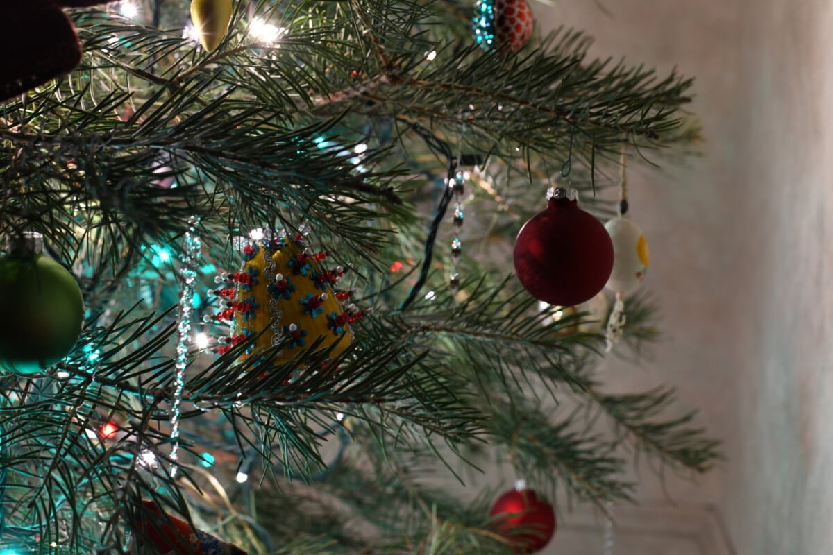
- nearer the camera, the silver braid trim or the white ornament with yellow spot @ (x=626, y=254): the silver braid trim
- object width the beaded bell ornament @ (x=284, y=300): 85 mm
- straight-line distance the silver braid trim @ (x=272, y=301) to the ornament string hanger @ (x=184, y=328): 66 mm
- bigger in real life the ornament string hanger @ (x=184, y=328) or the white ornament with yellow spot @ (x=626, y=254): the ornament string hanger
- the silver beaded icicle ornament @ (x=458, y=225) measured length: 79 mm
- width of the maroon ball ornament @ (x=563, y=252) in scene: 58 mm
